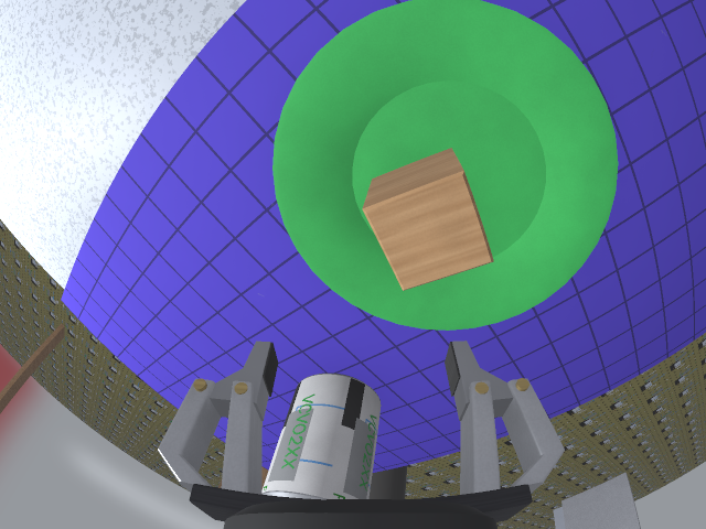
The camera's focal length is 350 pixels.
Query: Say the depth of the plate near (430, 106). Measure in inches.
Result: 5.9 inches
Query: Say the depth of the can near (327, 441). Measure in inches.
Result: 8.2 inches
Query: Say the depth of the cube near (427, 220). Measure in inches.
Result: 5.3 inches
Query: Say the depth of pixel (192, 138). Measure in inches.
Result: 7.0 inches
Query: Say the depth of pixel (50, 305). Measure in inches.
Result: 67.4 inches
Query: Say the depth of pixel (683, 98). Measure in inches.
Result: 4.6 inches
